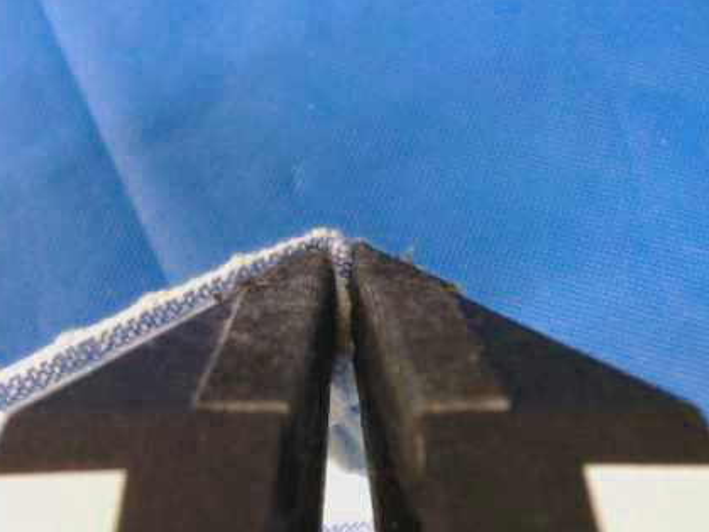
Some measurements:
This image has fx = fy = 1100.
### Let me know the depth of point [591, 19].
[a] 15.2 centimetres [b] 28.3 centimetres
b

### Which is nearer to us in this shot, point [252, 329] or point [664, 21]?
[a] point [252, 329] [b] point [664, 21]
a

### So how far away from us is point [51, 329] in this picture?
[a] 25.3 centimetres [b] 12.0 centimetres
a

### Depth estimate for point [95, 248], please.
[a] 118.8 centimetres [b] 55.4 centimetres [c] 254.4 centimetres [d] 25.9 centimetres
d

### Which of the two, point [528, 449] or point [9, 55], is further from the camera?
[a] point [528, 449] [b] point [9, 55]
b

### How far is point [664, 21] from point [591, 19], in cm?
1.9 centimetres

